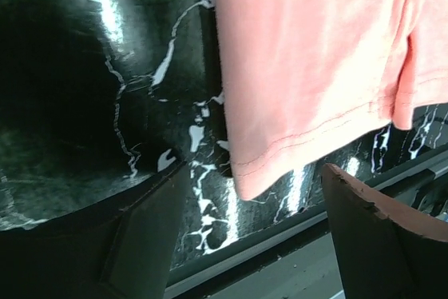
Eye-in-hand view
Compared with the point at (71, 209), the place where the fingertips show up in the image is higher.
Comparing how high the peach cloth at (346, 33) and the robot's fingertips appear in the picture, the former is higher.
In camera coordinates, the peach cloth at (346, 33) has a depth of 6.2 inches.
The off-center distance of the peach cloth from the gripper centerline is 1.9 inches right.
